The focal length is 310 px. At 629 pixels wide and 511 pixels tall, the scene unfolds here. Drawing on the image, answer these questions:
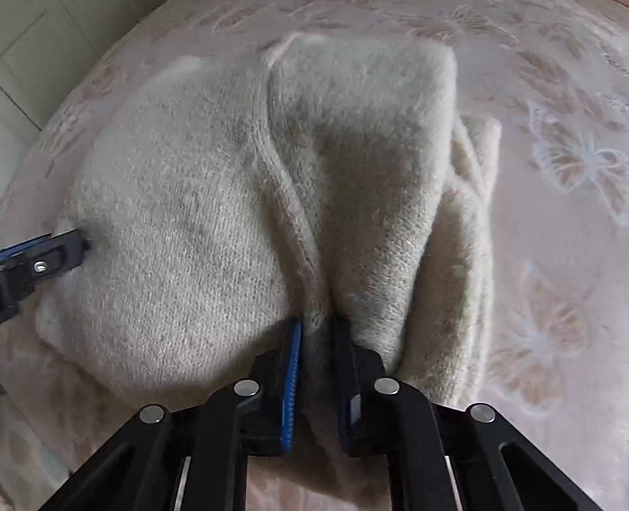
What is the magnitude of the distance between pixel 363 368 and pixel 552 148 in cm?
23.6

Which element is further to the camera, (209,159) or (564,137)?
(564,137)

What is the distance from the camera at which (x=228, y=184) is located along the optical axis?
0.441ft

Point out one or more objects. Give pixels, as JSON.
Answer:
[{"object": "bedspread", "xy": [595, 217]}]

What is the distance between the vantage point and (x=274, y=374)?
3.49 inches

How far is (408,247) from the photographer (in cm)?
11.3

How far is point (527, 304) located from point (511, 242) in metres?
0.040

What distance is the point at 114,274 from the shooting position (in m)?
0.129

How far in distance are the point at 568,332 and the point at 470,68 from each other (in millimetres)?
260

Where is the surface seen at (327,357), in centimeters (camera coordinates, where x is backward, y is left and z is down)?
(-11.6, -0.5, 3.9)

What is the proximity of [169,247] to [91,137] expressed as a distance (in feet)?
1.136

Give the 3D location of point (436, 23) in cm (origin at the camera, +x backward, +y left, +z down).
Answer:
(-29.4, -15.6, -30.0)

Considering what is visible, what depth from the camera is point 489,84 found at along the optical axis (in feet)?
0.745

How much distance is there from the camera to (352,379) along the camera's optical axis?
0.084 m

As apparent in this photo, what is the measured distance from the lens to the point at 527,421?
0.122 meters

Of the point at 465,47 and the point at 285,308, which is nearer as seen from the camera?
the point at 285,308

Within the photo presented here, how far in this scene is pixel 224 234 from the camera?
0.426ft

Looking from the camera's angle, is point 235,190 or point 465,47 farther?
point 465,47
